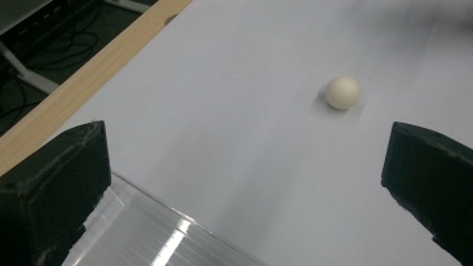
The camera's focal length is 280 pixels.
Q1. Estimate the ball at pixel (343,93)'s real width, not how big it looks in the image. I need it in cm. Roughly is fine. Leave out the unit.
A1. 4

